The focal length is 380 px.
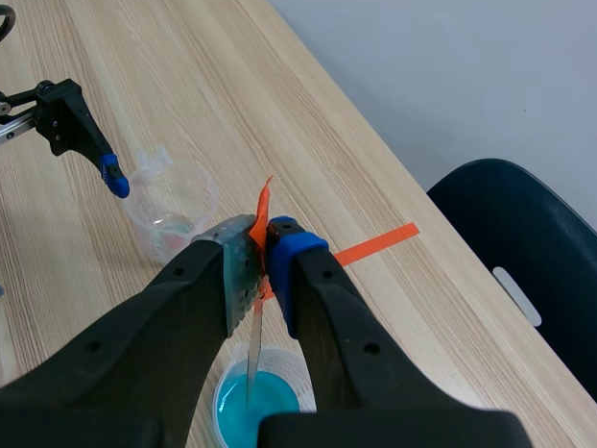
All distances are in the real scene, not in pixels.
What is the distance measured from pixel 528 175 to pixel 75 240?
0.65 meters

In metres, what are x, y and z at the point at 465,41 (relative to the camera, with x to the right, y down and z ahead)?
(0.380, -0.413, 0.838)

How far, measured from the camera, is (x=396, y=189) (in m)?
0.60

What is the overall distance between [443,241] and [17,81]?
2.150 feet

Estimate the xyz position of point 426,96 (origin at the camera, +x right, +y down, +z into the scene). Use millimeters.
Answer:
(333, -331, 968)

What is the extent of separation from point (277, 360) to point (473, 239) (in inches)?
16.20

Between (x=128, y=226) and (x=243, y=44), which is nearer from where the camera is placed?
(x=128, y=226)

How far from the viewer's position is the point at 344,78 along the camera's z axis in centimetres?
98.3

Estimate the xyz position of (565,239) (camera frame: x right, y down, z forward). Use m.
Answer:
(0.402, 0.024, 0.555)

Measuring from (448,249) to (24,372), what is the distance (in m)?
0.53

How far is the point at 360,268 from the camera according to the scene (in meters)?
0.50

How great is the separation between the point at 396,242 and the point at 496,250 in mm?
201

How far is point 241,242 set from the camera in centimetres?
11.3

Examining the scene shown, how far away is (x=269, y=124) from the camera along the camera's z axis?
60.7cm

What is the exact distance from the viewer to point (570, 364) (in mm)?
545

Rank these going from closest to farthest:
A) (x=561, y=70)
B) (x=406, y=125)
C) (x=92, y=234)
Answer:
(x=92, y=234), (x=561, y=70), (x=406, y=125)

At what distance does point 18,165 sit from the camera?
1.481 feet

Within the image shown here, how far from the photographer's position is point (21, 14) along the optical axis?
591 mm

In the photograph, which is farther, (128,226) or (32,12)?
(32,12)

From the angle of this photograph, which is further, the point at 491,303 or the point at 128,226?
the point at 491,303

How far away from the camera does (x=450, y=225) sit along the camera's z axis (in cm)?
59.0

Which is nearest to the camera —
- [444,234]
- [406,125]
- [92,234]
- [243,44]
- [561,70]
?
[92,234]

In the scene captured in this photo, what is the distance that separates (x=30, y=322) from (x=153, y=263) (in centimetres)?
12.6
